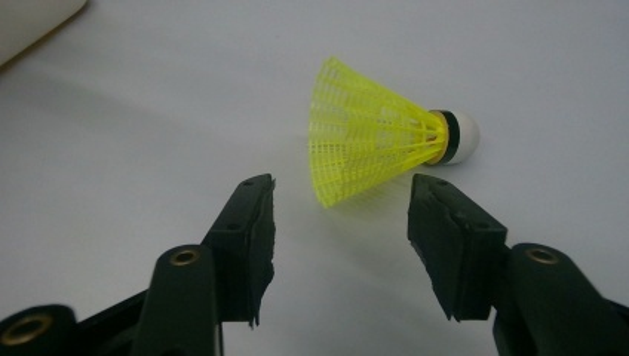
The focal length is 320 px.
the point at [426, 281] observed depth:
14 cm.
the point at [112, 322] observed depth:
6 cm.
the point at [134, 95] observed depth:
22 cm.
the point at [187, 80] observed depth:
22 cm.
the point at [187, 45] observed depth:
24 cm.
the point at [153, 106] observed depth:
21 cm.
